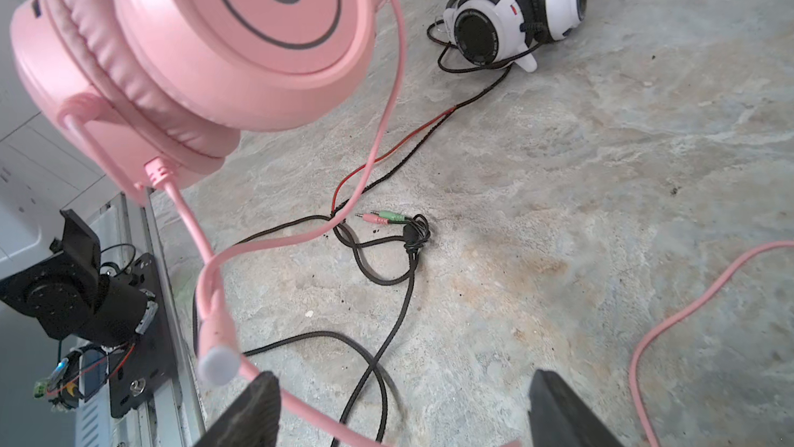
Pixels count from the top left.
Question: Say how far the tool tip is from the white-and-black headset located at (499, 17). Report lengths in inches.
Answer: Roughly 15.7 in.

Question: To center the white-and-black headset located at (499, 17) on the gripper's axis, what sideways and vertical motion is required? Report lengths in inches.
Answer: Right by 4.4 in, up by 2.4 in.

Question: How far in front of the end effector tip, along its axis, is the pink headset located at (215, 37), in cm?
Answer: Roughly 6.8 cm.

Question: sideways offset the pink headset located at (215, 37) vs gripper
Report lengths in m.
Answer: Left by 0.061 m.

